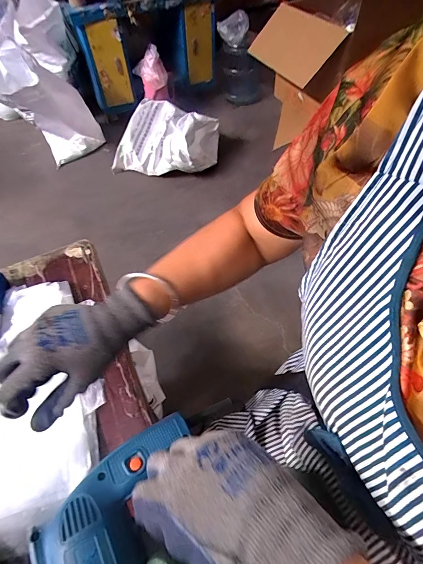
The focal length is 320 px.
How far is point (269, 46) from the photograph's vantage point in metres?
1.307

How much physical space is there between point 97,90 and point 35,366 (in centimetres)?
213.8

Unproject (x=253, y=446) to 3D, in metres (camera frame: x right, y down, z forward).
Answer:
(0.030, 0.119, 0.229)

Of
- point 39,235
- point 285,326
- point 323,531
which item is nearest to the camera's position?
point 323,531

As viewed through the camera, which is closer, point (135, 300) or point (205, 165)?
point (135, 300)

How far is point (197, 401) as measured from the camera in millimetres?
1153

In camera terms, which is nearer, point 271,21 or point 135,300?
point 135,300

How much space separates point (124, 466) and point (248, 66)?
2.327 meters

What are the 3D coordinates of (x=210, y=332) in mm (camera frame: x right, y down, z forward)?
(-3, 194, 1213)

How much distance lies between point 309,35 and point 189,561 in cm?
175.2

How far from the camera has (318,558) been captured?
16.0 cm

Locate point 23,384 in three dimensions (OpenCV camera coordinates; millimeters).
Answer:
(-166, 90, 280)

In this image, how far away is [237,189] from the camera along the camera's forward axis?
73.74 inches

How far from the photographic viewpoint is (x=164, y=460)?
23.0 cm

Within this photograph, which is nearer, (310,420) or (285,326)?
(310,420)

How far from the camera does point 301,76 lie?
55.80 inches

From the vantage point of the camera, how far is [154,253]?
5.371 feet

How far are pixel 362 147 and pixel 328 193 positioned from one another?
44 mm

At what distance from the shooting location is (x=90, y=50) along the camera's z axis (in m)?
1.720

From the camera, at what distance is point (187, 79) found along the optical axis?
80.01 inches

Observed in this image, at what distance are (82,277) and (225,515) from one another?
436mm

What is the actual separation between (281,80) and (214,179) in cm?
59.3

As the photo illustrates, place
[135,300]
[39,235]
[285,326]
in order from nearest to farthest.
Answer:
[135,300] → [285,326] → [39,235]
